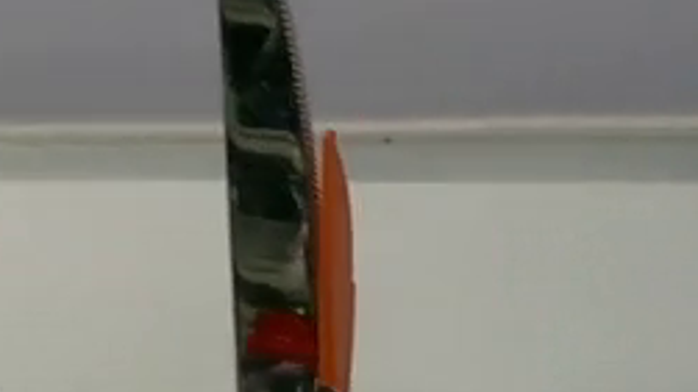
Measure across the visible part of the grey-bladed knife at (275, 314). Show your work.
Physical size ≈ 1.4 cm
Edge pixels: (234, 316), (315, 313)
Size in the image = √((315 - 234)² + (316 - 313)²) = 81 px
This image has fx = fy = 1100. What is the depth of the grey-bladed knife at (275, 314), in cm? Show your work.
Distance = focal length × physical size / size in the image = 1100 × 1.4 / 81 = 19.0 cm
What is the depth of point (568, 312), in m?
0.379
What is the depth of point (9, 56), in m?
0.459
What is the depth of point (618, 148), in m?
0.419
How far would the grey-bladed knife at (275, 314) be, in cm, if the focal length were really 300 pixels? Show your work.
Distance = focal length × physical size / size in the image = 300 × 1.4 / 81 = 5.2 cm
